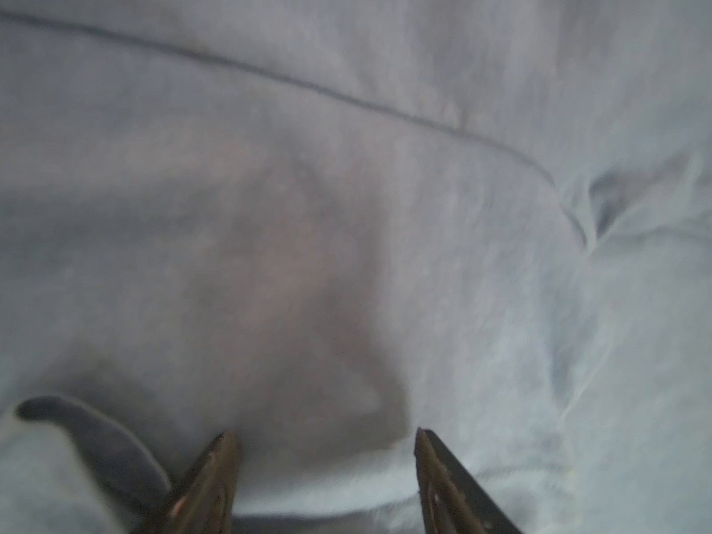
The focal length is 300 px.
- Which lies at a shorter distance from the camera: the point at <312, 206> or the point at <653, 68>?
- That would be the point at <312, 206>.
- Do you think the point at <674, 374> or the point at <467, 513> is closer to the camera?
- the point at <467, 513>
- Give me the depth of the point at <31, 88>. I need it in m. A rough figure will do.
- Depth: 0.07 m.
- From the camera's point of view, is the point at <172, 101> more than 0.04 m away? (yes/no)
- yes
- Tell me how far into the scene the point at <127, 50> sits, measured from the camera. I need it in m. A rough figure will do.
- Maybe 0.08 m.
